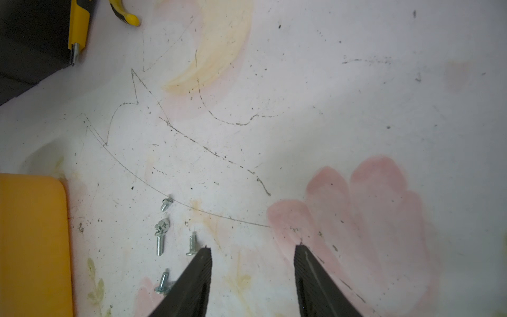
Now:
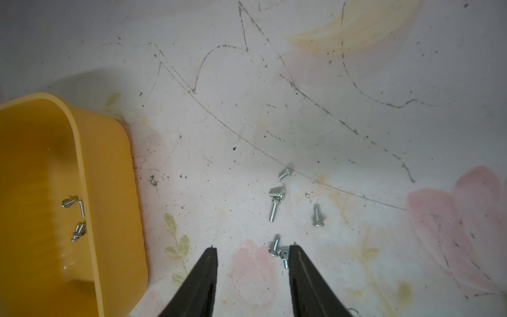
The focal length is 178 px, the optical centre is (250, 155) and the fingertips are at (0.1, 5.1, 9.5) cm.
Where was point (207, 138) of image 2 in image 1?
[115, 181]
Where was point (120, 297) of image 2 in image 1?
out of view
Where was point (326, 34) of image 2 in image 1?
[186, 77]
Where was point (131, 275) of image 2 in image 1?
out of view
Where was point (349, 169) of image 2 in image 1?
[215, 192]
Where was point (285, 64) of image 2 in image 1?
[162, 107]
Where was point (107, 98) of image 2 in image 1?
[56, 162]
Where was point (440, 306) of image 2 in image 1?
out of view
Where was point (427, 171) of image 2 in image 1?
[279, 182]
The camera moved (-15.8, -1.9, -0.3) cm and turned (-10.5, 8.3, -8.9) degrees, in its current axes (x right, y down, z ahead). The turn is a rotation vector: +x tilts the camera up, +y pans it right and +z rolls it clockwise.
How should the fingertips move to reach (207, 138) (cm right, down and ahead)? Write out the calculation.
Same point in image 1: (115, 181)
Lens distortion: small
With the camera's turn undone = (115, 181) rotated by (10.5, -8.3, 8.9) degrees = (69, 123)
Disparity in x = 69 − 207 = -138 px
Pixels from centre = 69 − 250 = -181 px
Depth = (focal length × move right − pixels from centre × move ahead) ÷ disparity = (178 × (-15.8) − (-181) × (-0.3)) ÷ (-138) = (-2812.4 − 54.3) ÷ (-138) = -2866.7 ÷ (-138) = 20.8 cm
Right of the camera = (x − centre x) × depth ÷ focal length = (207 − 250) × 20.8 ÷ 178 = -5.0 cm
Down from the camera = (y − centre y) × depth ÷ focal length = (138 − 155) × 20.8 ÷ 178 = -2.0 cm
From the fingertips = (right, down, depth) − fingertips = (-5.0, -2.0, 20.8) − (0.1, 5.1, 9.5) = (-5.1, -7.1, 11.3) cm
Is that point where the fingertips would close? no
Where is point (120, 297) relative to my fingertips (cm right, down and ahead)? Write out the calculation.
Same point in image 1: out of view, so can't triangulate
Estimated depth ≈ 17.9 cm
Right of the camera ≈ -13.2 cm
Down from the camera ≈ 13.4 cm
From the fingertips = (right, down, depth) − fingertips = (-13.2, 13.4, 17.9) − (0.1, 5.1, 9.5) = (-13.3, 8.3, 8.4) cm
Is that point where the fingertips would close? no
